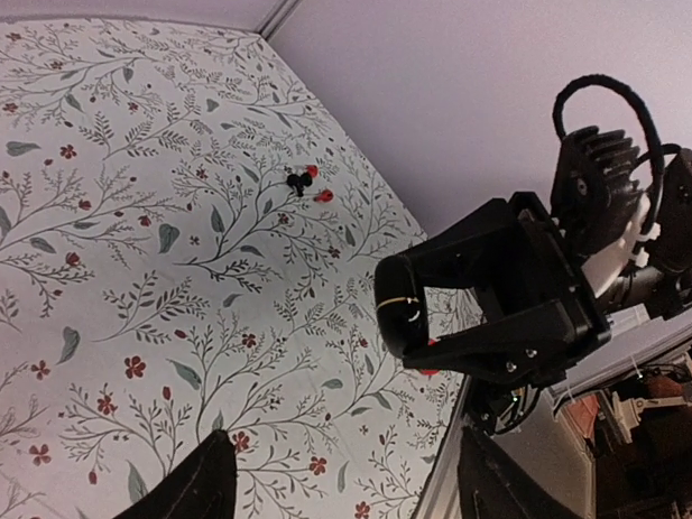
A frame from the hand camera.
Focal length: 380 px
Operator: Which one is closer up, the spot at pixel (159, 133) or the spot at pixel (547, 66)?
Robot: The spot at pixel (159, 133)
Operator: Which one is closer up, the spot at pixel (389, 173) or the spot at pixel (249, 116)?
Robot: The spot at pixel (249, 116)
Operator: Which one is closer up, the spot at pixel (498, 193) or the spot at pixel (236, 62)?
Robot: The spot at pixel (236, 62)
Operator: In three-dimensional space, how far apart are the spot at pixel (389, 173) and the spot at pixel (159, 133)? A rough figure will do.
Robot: 47 cm
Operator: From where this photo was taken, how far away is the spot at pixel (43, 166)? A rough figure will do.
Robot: 25 cm
